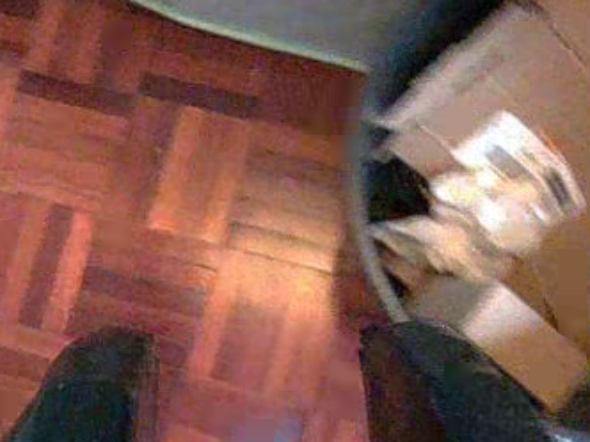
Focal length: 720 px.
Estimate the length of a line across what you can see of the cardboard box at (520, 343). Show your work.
Real size ≈ 12.5 cm
Edges: (428, 279), (578, 384)
Apparent size = √((578 - 428)² + (384 - 279)²) = 183 px
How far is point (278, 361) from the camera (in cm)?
68.1
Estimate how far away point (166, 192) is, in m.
0.705
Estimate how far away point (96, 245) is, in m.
0.710
